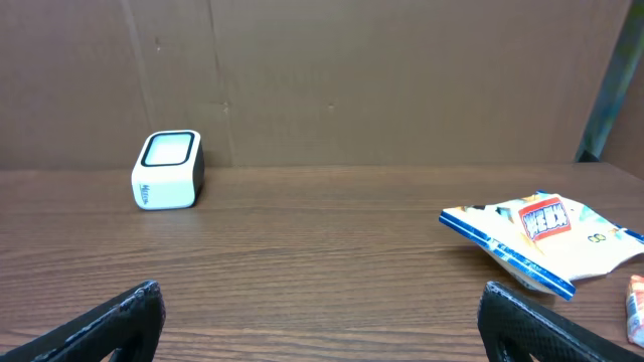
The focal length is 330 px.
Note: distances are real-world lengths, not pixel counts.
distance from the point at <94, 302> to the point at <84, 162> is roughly 44 centimetres
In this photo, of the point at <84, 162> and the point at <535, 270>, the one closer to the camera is the point at <535, 270>.
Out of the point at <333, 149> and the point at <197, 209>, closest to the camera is the point at <197, 209>.
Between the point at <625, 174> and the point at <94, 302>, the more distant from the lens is the point at <625, 174>.
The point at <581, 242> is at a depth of 37 centimetres.
